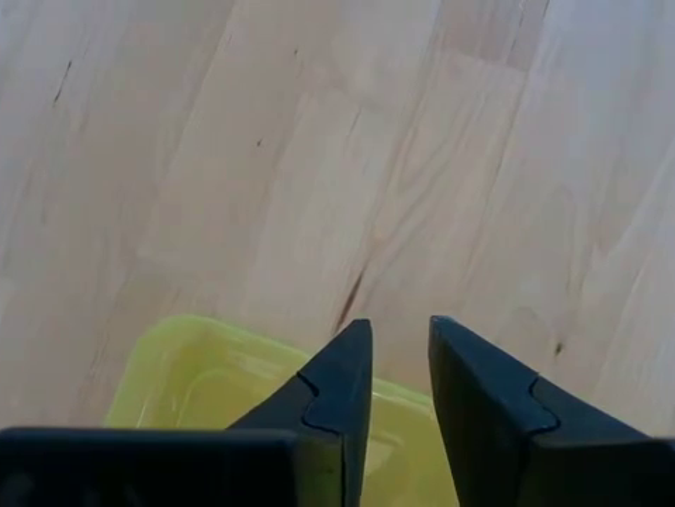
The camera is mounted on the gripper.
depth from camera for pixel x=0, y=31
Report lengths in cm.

Roughly 22.8 centimeters from the viewpoint.

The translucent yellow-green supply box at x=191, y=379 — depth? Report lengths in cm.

Estimated at 19.4 centimeters.

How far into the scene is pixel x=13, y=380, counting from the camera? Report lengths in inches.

Maybe 8.0 inches.

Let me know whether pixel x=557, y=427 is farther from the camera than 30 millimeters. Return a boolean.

true

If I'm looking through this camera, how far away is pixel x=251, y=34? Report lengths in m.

Depth: 0.218 meters.

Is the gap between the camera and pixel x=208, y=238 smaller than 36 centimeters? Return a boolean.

true

